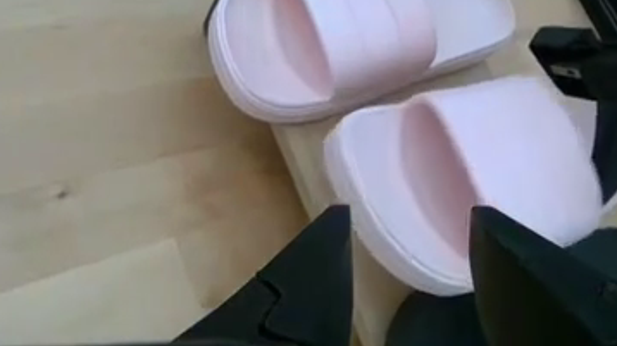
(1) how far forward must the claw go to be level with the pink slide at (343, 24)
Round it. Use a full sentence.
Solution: The pink slide at (343, 24) lies ahead of the gripper tips, along the gripper axis, by 0.21m.
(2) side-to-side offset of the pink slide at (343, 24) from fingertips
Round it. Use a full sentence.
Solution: The side offset from the fingertips to the pink slide at (343, 24) works out to 0.02m left.
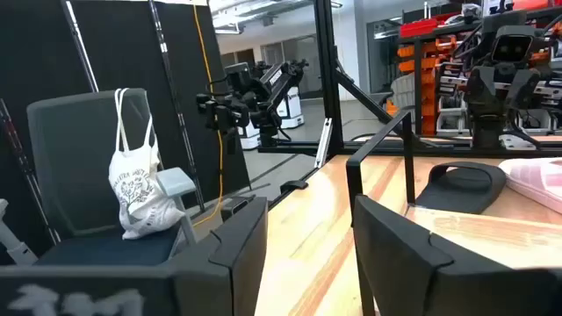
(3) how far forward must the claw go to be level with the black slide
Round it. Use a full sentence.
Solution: The black slide lies ahead of the gripper tips, along the gripper axis, by 0.31m.
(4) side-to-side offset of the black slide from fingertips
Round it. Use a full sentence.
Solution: The side offset from the fingertips to the black slide works out to 0.28m right.
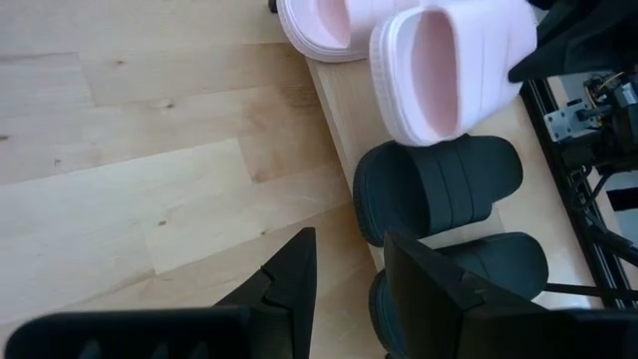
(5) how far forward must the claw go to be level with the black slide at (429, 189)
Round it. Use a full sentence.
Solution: The black slide at (429, 189) lies ahead of the gripper tips, along the gripper axis, by 0.16m.
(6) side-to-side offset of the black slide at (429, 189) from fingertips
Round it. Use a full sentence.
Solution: The side offset from the fingertips to the black slide at (429, 189) works out to 0.08m right.
